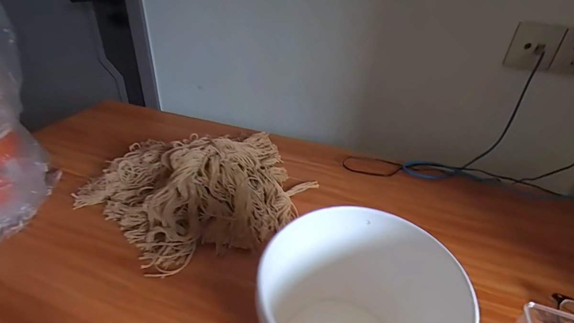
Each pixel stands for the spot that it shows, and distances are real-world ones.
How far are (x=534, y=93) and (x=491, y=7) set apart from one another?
8.90 inches

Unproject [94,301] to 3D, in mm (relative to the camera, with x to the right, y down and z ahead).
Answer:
(-231, 169, 389)

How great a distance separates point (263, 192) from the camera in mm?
542

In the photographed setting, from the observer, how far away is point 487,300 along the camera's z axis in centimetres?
41.2

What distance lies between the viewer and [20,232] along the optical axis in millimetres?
470

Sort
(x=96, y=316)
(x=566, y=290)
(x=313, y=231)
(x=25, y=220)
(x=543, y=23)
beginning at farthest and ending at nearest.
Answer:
(x=543, y=23) > (x=25, y=220) > (x=566, y=290) > (x=96, y=316) > (x=313, y=231)

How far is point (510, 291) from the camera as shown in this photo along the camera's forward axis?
425 millimetres

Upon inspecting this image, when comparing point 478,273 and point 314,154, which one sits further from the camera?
point 314,154

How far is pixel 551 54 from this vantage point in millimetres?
681

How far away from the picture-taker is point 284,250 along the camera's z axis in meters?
0.29

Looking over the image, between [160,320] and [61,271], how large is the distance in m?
0.16

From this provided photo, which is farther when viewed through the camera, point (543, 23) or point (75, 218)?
point (543, 23)

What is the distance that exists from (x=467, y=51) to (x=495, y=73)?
0.09 metres

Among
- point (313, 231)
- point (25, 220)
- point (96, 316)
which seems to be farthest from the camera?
point (25, 220)

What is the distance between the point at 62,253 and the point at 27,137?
18.8cm

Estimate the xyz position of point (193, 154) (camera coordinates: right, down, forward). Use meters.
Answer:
(-0.146, -0.012, 0.510)

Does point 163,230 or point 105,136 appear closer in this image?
point 163,230

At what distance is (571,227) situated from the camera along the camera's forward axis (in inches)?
21.18

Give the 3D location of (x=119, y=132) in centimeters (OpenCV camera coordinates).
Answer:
(-38.6, -6.7, 74.5)

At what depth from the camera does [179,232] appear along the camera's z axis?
0.46 metres

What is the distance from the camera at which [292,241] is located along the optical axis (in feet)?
0.98

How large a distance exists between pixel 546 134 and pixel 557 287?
1.444ft

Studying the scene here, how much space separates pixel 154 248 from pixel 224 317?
0.467 ft
